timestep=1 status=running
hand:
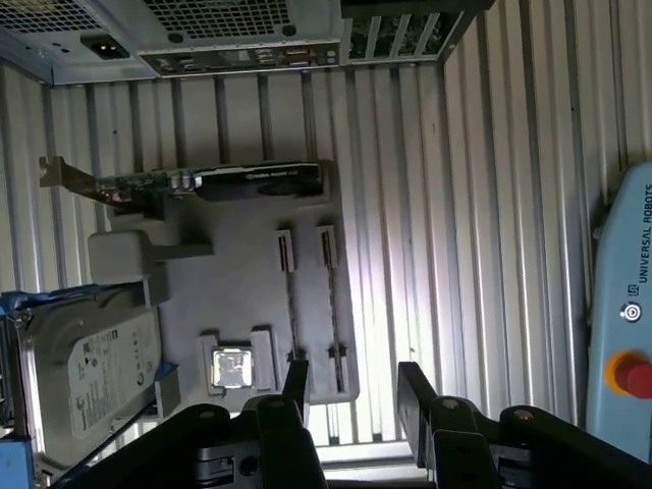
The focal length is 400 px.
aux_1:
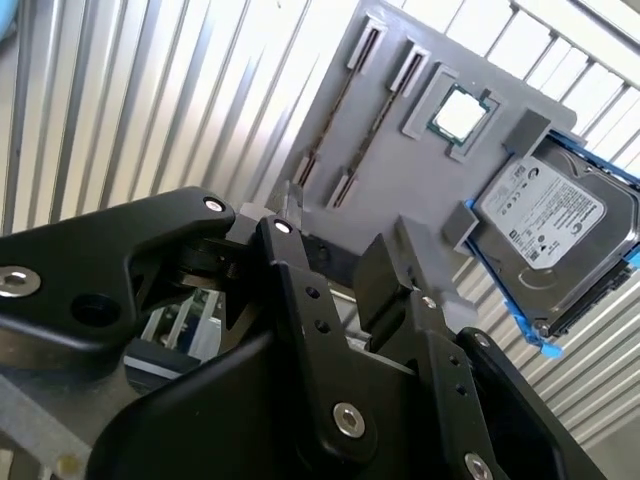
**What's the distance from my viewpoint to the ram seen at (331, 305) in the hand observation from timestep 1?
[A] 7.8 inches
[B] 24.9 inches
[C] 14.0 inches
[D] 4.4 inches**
[C] 14.0 inches

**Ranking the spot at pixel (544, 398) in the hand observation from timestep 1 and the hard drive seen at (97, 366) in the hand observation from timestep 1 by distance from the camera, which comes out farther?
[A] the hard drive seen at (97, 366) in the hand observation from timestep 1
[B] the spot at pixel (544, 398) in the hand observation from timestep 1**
[B] the spot at pixel (544, 398) in the hand observation from timestep 1

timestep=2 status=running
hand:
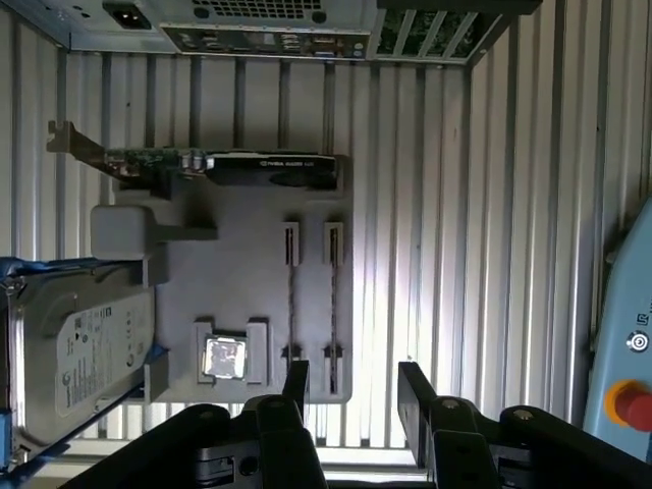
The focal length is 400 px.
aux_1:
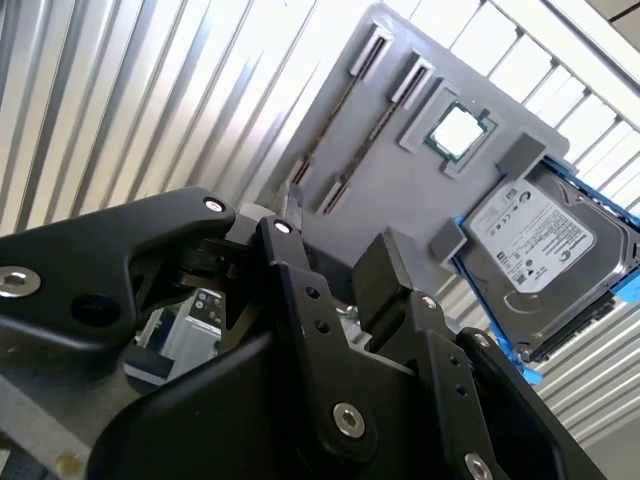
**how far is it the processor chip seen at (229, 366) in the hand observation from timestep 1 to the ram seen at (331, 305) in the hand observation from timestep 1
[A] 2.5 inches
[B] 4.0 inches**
[B] 4.0 inches

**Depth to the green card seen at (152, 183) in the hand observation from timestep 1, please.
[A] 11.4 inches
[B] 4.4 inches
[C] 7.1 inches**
[A] 11.4 inches

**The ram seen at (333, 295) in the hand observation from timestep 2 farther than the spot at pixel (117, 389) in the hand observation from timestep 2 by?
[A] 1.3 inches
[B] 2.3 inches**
[B] 2.3 inches

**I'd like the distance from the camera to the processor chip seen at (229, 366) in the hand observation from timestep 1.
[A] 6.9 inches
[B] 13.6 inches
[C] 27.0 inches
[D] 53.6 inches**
[B] 13.6 inches

